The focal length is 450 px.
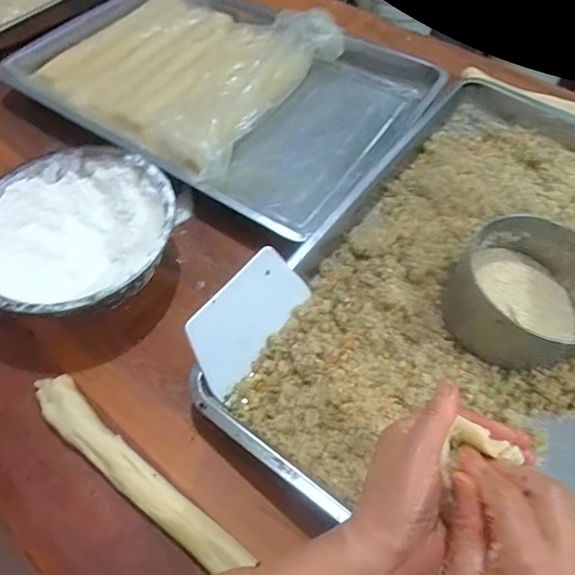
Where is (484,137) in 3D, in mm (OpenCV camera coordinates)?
(275, -209, 628)

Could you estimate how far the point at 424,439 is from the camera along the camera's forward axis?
0.977ft

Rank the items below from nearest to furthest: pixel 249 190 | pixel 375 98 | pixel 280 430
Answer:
pixel 280 430 < pixel 249 190 < pixel 375 98

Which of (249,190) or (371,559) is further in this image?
(249,190)

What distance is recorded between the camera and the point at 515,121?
2.065 ft

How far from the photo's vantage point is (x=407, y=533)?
271 mm

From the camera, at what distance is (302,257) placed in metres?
0.496

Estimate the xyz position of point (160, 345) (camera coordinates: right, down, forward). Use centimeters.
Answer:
(-14.1, 6.5, 49.0)

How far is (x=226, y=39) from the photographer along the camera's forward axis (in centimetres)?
72.8

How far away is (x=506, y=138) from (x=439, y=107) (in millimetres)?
105

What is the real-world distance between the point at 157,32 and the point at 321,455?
712 millimetres

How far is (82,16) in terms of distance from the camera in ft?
2.480

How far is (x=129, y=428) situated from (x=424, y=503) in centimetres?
31.2

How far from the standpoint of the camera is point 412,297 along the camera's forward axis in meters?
0.471

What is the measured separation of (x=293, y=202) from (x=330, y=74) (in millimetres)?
254

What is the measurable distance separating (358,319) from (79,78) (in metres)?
0.582

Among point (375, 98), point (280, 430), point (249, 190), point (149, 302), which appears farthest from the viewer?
point (375, 98)

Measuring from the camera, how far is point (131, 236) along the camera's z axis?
51.8 cm

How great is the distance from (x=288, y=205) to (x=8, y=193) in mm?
333

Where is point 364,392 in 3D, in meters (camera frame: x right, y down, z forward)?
(0.073, 0.100, 0.426)

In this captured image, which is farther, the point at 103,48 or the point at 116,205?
the point at 103,48

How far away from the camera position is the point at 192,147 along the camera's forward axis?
0.550 m
